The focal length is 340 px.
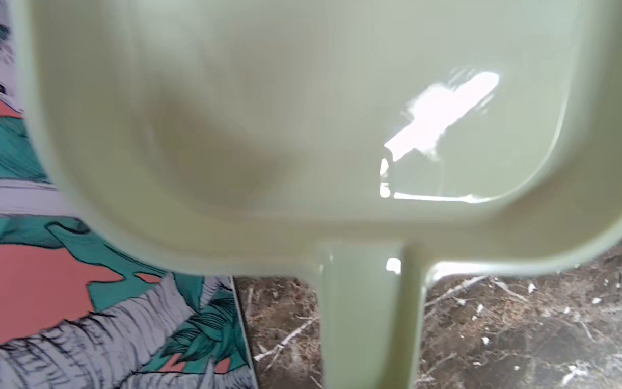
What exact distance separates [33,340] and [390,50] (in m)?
0.466

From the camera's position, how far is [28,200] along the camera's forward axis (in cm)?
45.1

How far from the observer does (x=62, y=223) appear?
0.464 m

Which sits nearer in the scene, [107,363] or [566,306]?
[566,306]

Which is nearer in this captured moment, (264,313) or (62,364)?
(62,364)

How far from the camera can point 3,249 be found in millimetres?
411

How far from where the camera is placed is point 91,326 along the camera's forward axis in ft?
1.430

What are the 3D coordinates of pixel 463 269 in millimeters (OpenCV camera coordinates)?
(27, 12, 57)

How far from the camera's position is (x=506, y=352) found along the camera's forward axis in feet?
1.037

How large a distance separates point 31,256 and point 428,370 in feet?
1.486

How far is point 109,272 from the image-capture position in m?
0.478

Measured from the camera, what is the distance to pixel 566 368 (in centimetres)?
28.4

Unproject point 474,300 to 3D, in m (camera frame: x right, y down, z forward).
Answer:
(0.176, 0.106, 0.340)

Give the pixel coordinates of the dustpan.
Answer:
(309,54)

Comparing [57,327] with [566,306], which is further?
[57,327]

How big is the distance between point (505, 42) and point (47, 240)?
1.675 ft

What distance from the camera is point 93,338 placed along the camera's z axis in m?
0.431

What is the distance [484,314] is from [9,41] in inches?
26.48
